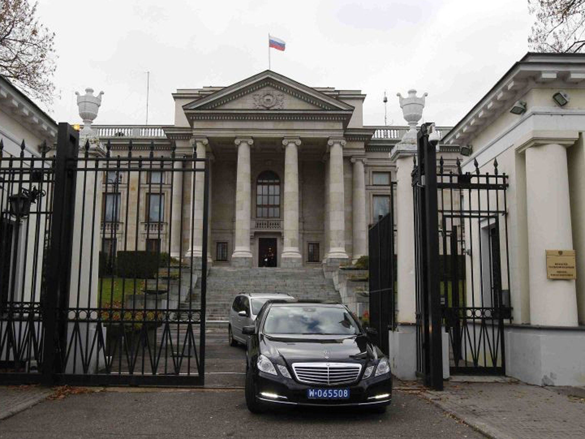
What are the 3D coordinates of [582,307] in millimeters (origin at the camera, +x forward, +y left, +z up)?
(11133, -5687, -1720)

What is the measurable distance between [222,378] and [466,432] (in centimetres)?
552

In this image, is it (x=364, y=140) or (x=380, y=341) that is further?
(x=364, y=140)

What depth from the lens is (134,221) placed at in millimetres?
46406

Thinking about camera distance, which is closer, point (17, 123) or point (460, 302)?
point (17, 123)

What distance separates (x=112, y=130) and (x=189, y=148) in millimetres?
9520

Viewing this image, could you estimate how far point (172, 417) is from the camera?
773 cm

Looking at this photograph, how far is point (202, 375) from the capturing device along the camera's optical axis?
10016mm

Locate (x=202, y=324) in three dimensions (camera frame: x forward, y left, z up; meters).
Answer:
(9.70, 1.55, -1.79)

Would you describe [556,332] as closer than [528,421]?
No

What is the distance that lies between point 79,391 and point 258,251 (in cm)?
3685

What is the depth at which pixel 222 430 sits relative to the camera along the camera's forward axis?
7047 millimetres

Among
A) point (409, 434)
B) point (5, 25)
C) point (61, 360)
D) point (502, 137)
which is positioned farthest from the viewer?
point (5, 25)

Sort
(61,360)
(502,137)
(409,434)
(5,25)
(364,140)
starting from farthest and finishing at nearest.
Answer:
(364,140)
(5,25)
(502,137)
(61,360)
(409,434)

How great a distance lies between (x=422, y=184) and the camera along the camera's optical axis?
10.8m

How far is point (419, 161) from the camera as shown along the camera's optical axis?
10.9 metres

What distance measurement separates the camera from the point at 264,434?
686cm

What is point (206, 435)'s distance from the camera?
267 inches

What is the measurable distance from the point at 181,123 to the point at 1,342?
128 ft

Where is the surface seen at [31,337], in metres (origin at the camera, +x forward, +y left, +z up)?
(10.28, 4.74, -2.13)

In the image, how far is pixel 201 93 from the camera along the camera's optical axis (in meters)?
48.0

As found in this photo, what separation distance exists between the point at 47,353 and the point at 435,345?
6.74m

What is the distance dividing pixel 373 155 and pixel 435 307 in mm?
38591
